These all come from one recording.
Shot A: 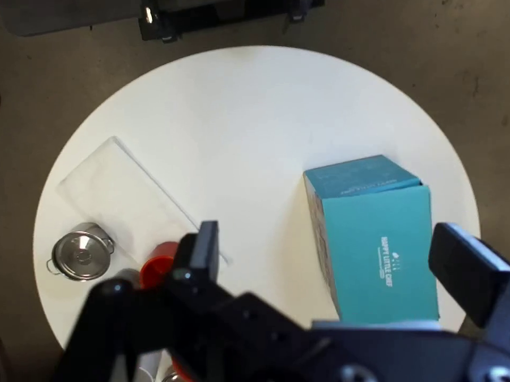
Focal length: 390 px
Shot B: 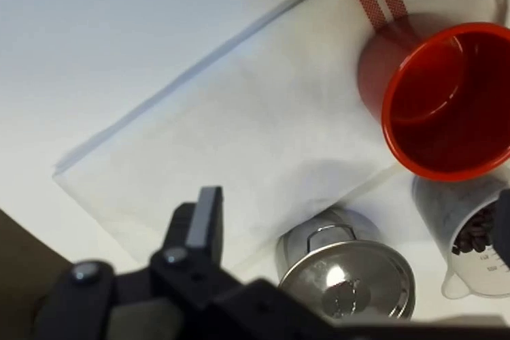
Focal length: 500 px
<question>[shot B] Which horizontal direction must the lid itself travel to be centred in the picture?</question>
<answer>Left.</answer>
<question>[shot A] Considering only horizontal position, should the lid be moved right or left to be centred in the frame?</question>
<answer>Right.</answer>
